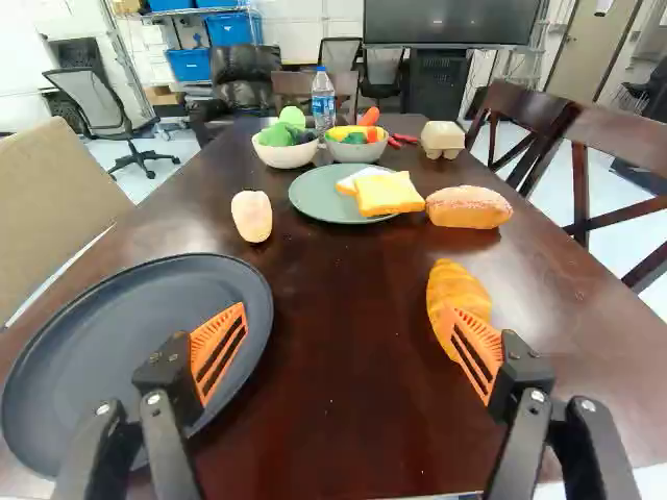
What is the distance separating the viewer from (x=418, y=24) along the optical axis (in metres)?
2.589

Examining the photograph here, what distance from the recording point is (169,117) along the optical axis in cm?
315.0

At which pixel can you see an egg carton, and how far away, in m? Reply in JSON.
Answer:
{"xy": [441, 140], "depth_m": 0.638}

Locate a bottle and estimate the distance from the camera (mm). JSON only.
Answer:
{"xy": [324, 101], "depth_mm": 612}

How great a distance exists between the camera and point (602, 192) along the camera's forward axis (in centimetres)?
200.2

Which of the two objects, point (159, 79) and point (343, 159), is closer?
point (343, 159)

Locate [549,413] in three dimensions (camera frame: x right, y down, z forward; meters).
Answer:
(0.084, 0.063, 0.099)

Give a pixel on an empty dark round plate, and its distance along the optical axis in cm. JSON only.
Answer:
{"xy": [129, 311], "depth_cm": 29.2}

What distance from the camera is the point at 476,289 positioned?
0.869 feet

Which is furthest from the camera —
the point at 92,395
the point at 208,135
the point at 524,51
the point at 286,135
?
the point at 524,51

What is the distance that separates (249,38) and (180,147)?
1.463 metres

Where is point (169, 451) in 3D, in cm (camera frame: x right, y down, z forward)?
(-6.2, 6.8, 8.6)

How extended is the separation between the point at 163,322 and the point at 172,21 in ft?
13.752

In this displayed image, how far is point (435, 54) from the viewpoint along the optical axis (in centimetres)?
271.6

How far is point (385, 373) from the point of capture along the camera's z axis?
239 millimetres

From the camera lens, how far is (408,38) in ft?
8.769

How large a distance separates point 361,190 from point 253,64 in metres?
2.651

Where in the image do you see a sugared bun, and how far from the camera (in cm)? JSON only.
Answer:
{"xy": [469, 208], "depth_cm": 39.5}

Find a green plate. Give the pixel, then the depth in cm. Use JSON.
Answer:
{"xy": [318, 203], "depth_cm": 47.8}

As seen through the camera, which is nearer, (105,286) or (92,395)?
(92,395)

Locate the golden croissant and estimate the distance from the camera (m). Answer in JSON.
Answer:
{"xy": [458, 292], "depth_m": 0.260}

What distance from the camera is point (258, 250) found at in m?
0.384

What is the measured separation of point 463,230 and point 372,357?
285 mm
